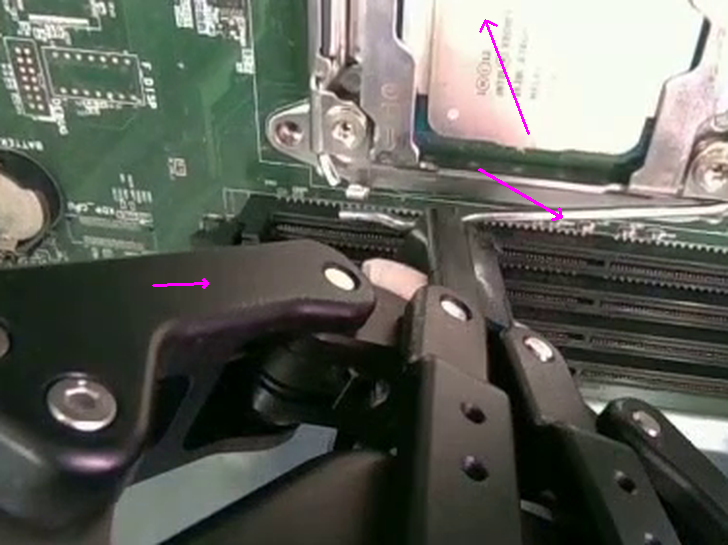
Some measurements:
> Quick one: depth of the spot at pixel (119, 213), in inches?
7 inches
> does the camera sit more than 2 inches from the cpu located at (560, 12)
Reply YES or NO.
YES
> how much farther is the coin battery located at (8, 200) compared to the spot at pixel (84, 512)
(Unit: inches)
4 inches
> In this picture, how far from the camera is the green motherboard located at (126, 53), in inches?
6 inches
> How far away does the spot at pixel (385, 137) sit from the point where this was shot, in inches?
6 inches
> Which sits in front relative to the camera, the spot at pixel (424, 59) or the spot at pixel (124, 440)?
the spot at pixel (124, 440)
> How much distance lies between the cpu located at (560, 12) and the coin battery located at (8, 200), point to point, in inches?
5 inches
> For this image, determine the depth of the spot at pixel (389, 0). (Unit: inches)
5 inches
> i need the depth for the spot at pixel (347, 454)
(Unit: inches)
3 inches
